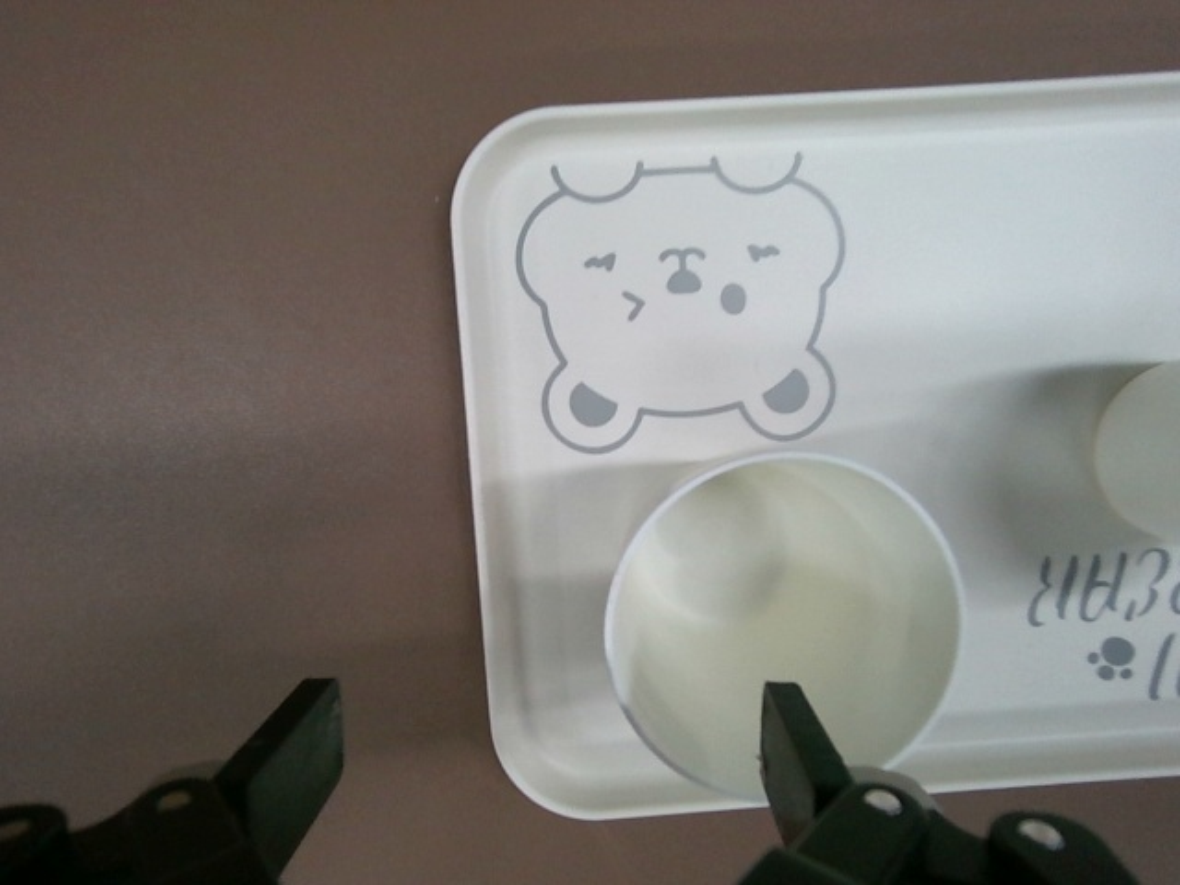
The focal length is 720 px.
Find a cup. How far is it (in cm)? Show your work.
Position in the image: (1136, 443)
Edge pixels: (1136, 377), (1136, 526)
Apparent size = 526 - 377 = 149 px
Physical size ≈ 4.7 cm
Distance = focal length × physical size / apparent size = 720 × 4.7 / 149 = 22.7 cm
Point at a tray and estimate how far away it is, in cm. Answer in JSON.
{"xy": [961, 247], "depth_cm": 22.7}
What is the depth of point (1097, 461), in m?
0.231
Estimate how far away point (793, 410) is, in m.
0.230
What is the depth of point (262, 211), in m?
0.224
